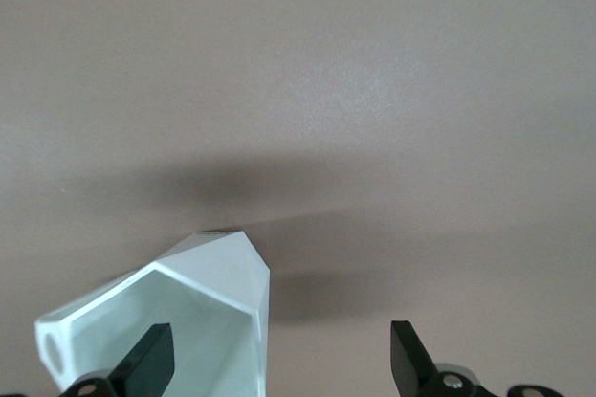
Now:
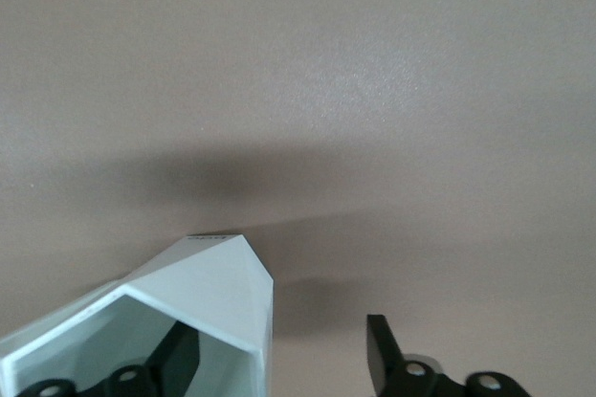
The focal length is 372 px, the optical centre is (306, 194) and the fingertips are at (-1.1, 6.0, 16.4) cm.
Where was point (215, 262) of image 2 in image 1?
[221, 251]
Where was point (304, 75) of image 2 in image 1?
[294, 94]
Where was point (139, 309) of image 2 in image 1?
[164, 283]
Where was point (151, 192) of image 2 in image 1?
[164, 196]
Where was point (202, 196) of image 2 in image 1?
[208, 199]
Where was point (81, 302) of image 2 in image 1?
[115, 280]
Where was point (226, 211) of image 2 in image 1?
[228, 211]
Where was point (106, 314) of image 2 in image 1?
[139, 286]
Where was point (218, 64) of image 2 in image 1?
[221, 86]
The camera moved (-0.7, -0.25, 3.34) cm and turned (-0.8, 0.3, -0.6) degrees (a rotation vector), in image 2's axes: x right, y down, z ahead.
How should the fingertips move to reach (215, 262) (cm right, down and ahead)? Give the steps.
Same point in image 1: (221, 251)
Lens distortion: small
Corrected for the turn = (221, 251) rotated by (0.8, -0.3, 0.6) degrees = (219, 245)
Shift in y = 245 - 262 = -17 px
Pixels from centre = 245 - 194 = 51 px
Depth = (focal length * move down - pixels from centre * move ahead) / shift = (372 * (-0.25) - 51 * 3.34) / (-17) = (-93 - 170.34) / (-17) = -263.34 / (-17) = 15.5 cm
Right of the camera = (x - centre x) * depth / focal length = (215 - 306) * 15.5 / 372 = -3.8 cm
Down from the camera = (y - centre y) * depth / focal length = (262 - 194) * 15.5 / 372 = 2.8 cm
Offset = (right, down, depth) - fingertips = (-3.8, 2.8, 15.5) - (-1.1, 6.0, 16.4) = (-2.7, -3.2, -0.9) cm
Between the fingers? no
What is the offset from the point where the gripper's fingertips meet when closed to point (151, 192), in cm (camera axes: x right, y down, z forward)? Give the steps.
Same point in image 1: (164, 196)
Lens distortion: small, but there's too little parallax to triangulate reliably
Depth ~ 20.0 cm
Right of the camera = (x - centre x) * depth / focal length = (151 - 306) * 20.0 / 372 = -8.3 cm
Down from the camera = (y - centre y) * depth / focal length = (192 - 194) * 20.0 / 372 = -0.1 cm
Offset = (right, down, depth) - fingertips = (-8.3, -0.1, 20.0) - (-1.1, 6.0, 16.4) = (-7.2, -6.1, 3.6) cm
Between the fingers? no
